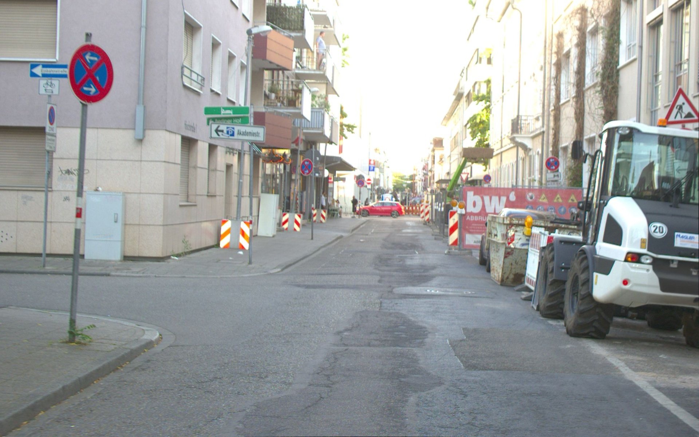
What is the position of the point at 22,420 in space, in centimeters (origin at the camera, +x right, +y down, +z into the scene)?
(-229, 145, 879)

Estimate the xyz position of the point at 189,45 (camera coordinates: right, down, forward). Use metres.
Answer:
(-3.47, -3.69, 27.54)

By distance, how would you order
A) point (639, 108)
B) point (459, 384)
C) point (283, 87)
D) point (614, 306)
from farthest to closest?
point (283, 87) → point (639, 108) → point (614, 306) → point (459, 384)

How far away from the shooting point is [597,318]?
13955 millimetres

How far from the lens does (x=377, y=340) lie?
1478 cm

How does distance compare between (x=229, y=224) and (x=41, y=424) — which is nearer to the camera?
(x=41, y=424)

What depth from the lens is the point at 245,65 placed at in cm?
3693

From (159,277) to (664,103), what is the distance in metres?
15.6

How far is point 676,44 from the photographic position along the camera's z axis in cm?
3126

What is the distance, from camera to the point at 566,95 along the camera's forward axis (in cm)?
5319

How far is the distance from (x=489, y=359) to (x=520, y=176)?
6320cm

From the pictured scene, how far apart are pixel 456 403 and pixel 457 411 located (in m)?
0.41

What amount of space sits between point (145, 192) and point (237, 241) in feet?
26.1

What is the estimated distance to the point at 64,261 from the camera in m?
26.5

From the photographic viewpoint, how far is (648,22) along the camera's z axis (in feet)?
116

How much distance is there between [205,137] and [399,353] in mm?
17184

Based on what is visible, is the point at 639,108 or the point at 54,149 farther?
the point at 639,108

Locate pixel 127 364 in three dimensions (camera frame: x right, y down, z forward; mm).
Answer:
(-2114, 1436, 12003)

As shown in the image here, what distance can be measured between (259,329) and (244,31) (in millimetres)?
21270

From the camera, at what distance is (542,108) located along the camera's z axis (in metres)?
64.8

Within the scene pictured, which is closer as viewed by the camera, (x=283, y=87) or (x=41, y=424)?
(x=41, y=424)

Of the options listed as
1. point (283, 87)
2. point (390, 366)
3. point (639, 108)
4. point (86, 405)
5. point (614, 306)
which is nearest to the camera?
point (86, 405)

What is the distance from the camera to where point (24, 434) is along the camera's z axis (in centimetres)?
841
